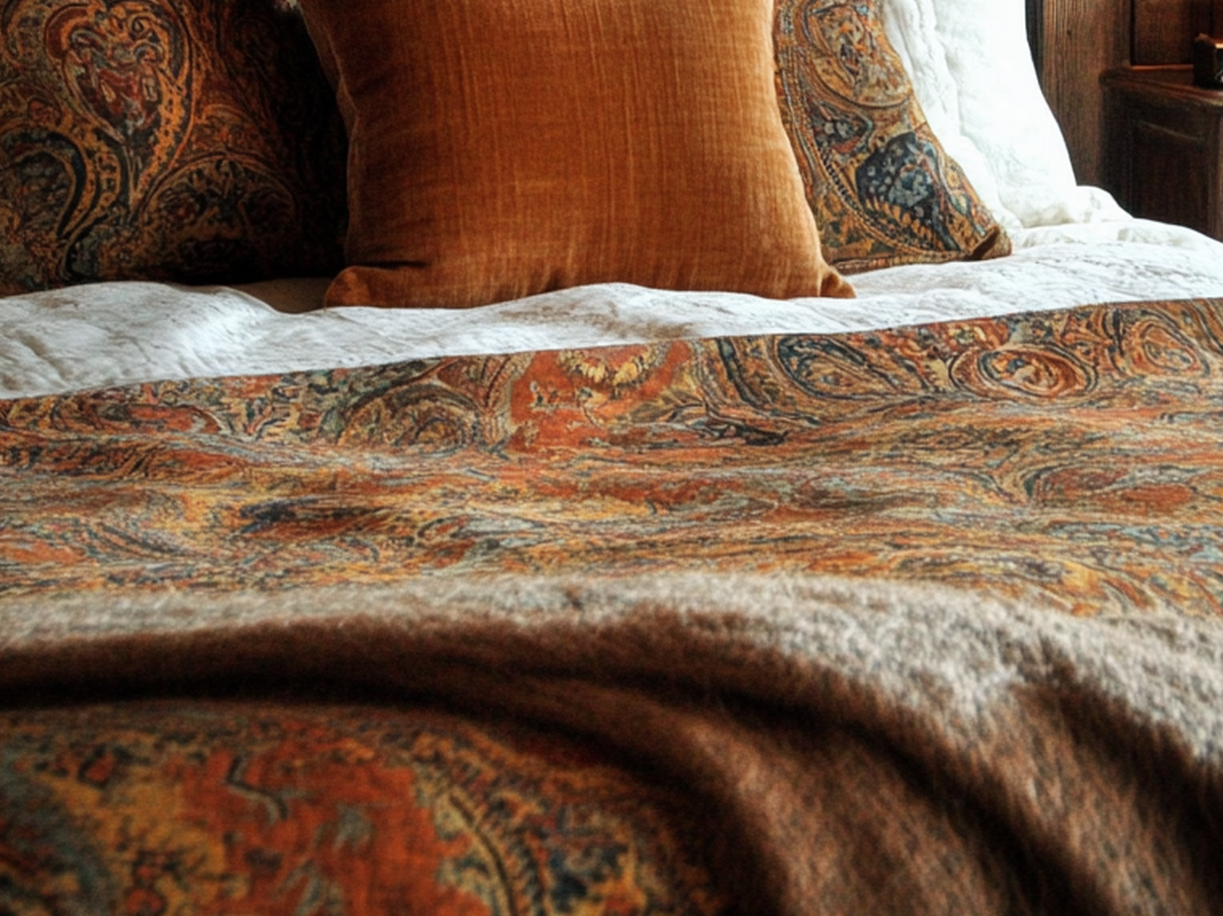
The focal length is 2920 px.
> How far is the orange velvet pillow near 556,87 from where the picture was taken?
2.52 meters
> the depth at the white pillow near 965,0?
3.00 meters
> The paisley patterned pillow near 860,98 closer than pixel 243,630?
nope
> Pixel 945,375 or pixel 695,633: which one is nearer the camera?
pixel 695,633
